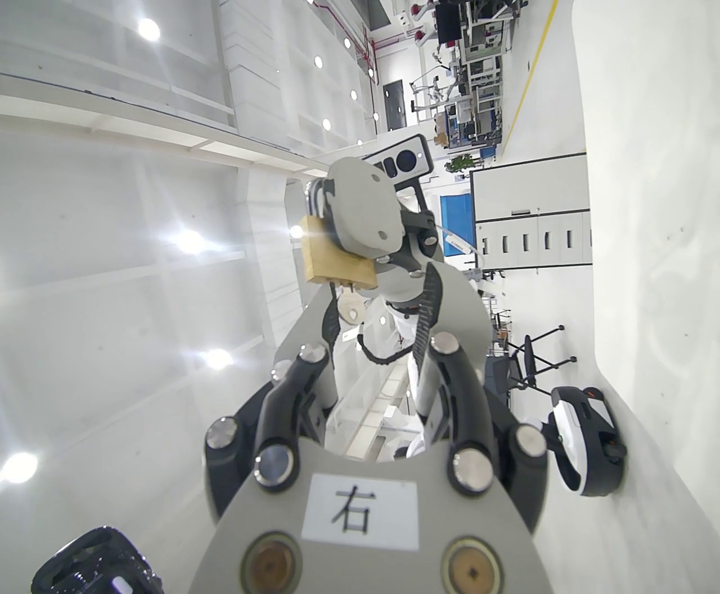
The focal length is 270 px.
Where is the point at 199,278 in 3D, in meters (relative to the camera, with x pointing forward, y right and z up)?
(3.534, -2.231, 0.045)

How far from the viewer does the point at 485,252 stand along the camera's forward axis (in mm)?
2051

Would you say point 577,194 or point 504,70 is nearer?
point 577,194

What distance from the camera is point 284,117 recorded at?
445.7cm

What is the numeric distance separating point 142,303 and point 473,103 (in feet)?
21.854

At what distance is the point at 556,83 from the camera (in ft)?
8.203

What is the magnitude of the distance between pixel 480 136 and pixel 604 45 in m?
6.275

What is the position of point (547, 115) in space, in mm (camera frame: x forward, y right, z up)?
(2910, 2056, 1877)

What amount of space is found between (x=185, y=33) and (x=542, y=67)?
15.376 feet

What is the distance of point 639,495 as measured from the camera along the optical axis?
1.380 meters

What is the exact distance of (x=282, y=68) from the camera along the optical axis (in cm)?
437.3

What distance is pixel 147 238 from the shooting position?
10.326ft

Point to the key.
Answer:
(350, 310)

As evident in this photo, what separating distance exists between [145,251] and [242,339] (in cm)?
175.0

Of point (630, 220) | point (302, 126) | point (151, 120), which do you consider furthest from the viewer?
point (302, 126)

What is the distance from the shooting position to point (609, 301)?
0.399 m

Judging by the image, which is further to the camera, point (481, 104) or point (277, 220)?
point (481, 104)

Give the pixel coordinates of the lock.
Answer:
(332, 260)

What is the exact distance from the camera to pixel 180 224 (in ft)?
11.347
